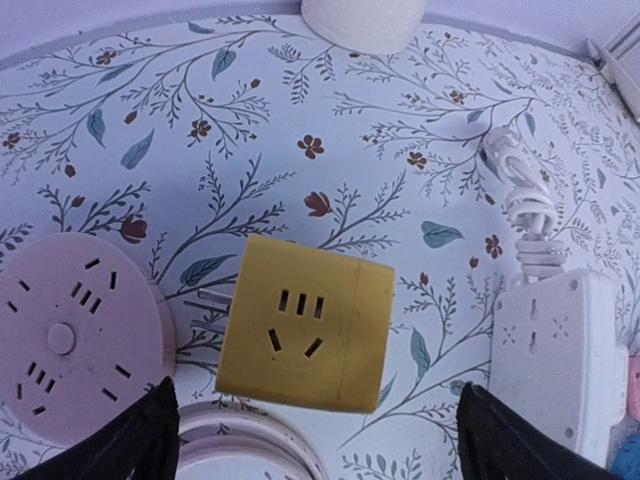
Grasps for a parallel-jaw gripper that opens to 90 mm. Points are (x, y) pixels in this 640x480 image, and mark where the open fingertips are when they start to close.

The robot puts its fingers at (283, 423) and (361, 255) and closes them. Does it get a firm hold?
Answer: Yes

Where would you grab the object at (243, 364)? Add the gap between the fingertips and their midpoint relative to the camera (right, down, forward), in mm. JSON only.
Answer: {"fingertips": [[203, 295], [388, 356]], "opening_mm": 87, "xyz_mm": [-8, 40, 143]}

